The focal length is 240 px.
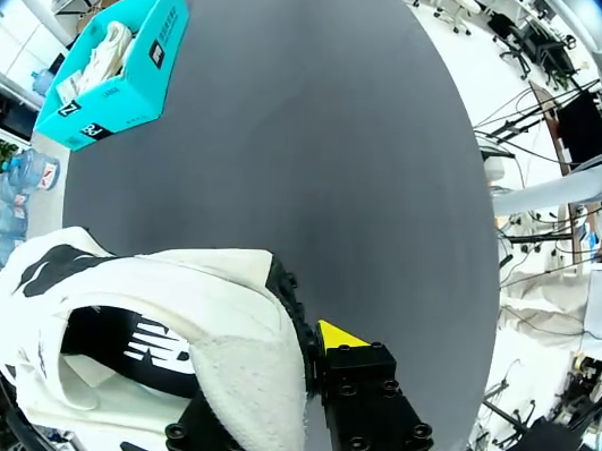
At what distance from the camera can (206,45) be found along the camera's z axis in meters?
0.41

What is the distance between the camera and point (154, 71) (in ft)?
1.08

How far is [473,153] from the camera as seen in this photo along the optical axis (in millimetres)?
413

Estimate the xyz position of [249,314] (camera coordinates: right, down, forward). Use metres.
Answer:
(-0.017, 0.029, 0.074)

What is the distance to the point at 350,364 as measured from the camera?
2.93 inches

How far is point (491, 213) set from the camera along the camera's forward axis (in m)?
0.40

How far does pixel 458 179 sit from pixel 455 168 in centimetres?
2.4

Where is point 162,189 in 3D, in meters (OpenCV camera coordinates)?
(-0.246, -0.065, 0.373)

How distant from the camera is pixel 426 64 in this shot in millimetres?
436

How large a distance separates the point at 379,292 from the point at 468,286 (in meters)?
0.21

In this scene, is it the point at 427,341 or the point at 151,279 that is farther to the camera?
the point at 427,341

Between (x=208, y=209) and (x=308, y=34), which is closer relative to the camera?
(x=208, y=209)

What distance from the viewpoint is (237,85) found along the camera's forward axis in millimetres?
401

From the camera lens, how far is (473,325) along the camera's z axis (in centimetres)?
37.5

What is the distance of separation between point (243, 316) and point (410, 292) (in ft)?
1.25

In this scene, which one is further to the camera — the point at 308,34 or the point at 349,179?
the point at 308,34

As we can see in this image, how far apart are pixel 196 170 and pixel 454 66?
6.959 ft

